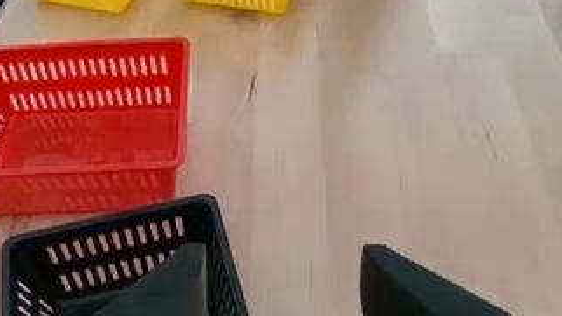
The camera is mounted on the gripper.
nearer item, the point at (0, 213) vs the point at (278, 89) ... the point at (0, 213)
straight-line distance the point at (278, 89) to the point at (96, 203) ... 165 millimeters
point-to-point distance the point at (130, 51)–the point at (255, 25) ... 138 millimeters
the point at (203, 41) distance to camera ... 471 millimeters
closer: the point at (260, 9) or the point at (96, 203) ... the point at (96, 203)
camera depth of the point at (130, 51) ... 379 millimeters
